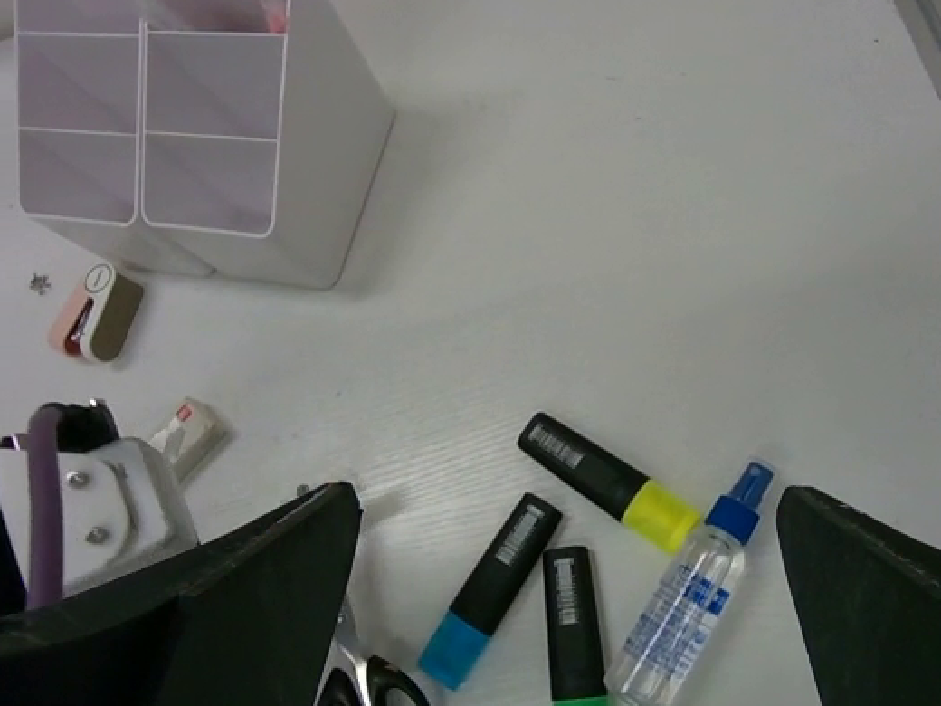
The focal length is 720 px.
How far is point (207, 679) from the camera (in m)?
0.090
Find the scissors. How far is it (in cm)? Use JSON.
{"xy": [359, 685], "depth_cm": 36.2}
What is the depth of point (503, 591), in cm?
35.5
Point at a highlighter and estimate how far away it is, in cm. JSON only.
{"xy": [619, 489], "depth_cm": 35.5}
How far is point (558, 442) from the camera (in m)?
0.373
